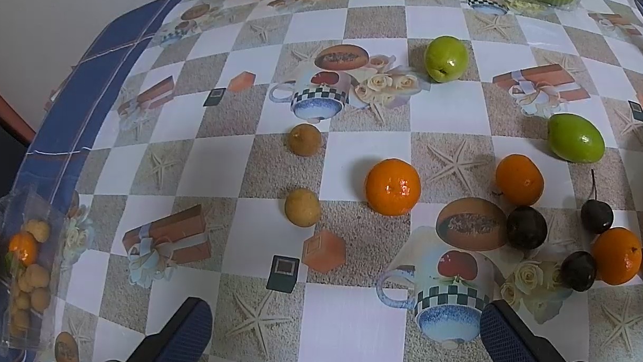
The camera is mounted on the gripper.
width of the small tan round fruit at (300, 203)	2.4 cm
the orange at (391, 184) width estimate	3.6 cm
sensor-to-green oval fruit at (575, 139) distance	19.2 cm
